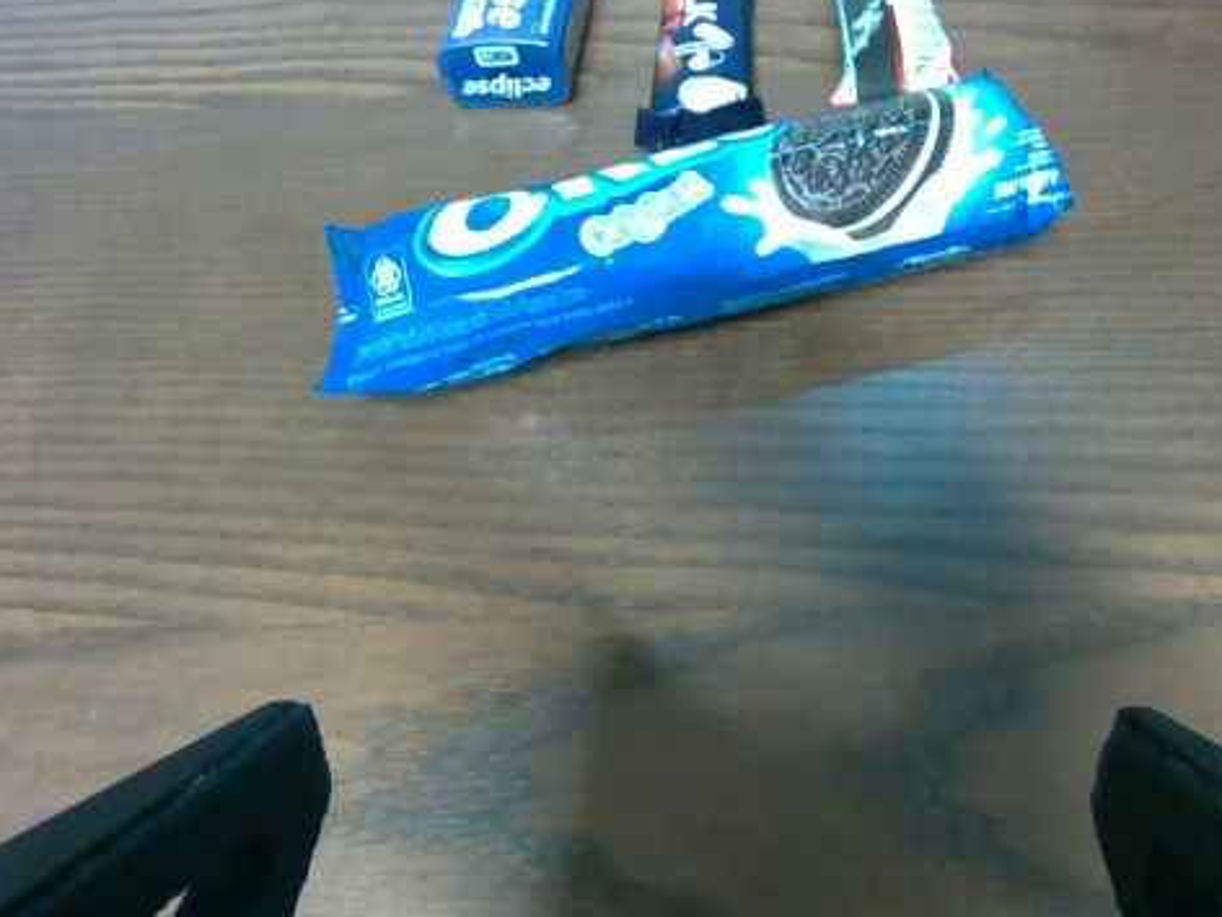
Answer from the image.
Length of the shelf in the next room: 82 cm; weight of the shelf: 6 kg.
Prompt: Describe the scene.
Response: An Oreo packet lies at a slight angle on a wooden surface, with a small Eclipse box and two other wrapped items partly visible beyond it at the top edge. Two dark gripper fingers show at the bottom corners. The middle of the surface is empty apart from soft shadows and a bluish reflection.

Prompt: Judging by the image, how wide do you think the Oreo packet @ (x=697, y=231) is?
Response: About 0.041 meters.

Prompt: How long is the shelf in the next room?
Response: It is 82 cm long.

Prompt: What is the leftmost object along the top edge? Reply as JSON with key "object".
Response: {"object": "Eclipse box"}

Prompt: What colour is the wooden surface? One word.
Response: Brown

